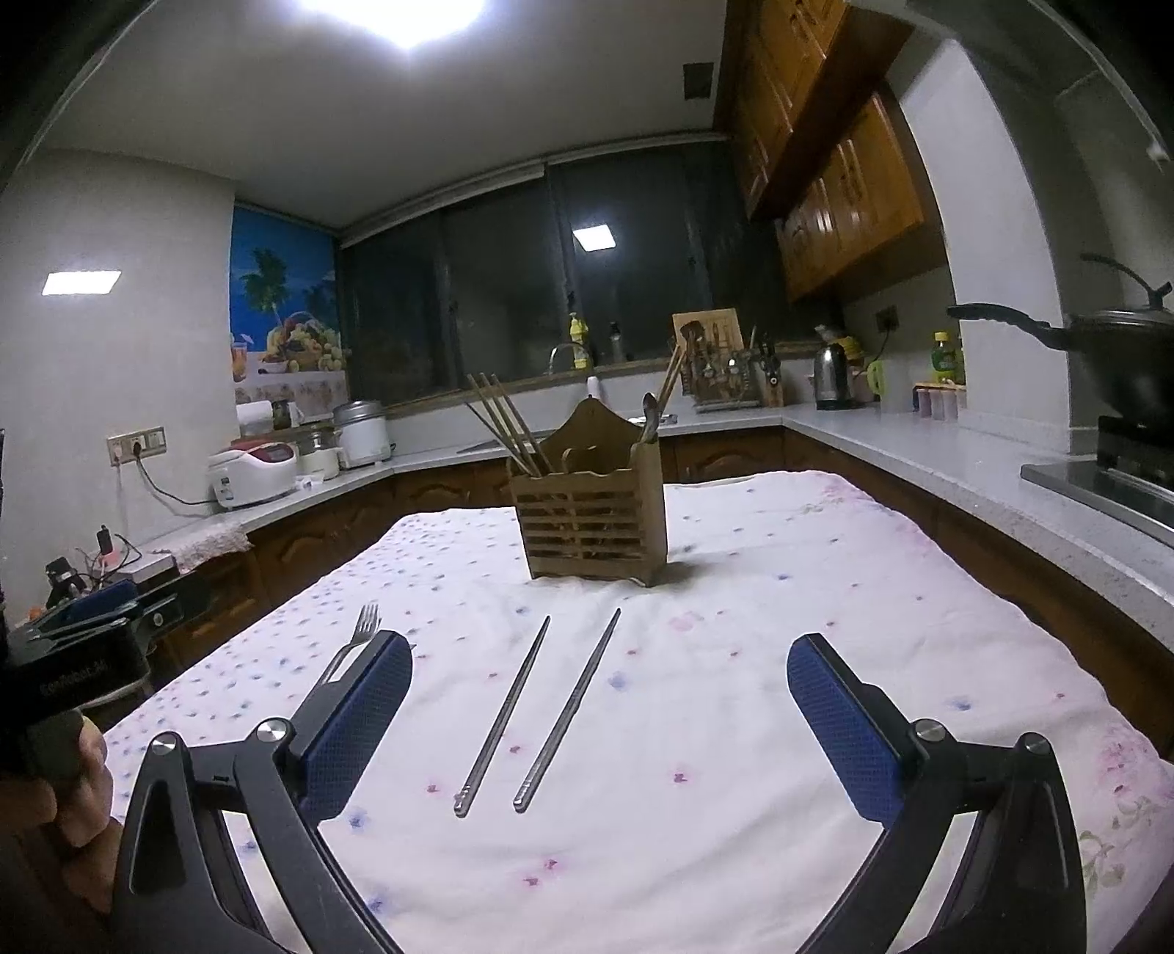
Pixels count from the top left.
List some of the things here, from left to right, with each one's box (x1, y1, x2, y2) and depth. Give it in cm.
- white rice cooker: [208, 442, 297, 509], 116.2 cm
- silver fork: [316, 601, 381, 686], 42.7 cm
- white rice cooker: [333, 401, 394, 469], 181.0 cm
- metal chopstick: [454, 616, 551, 818], 19.5 cm
- brown utensil holder: [509, 398, 667, 586], 44.5 cm
- metal chopstick: [513, 608, 621, 813], 19.9 cm
- yellow bottle: [569, 312, 588, 370], 193.2 cm
- metal spoon: [639, 393, 660, 443], 44.5 cm
- silver electric kettle: [814, 343, 856, 409], 133.1 cm
- green bottle: [931, 331, 958, 383], 96.7 cm

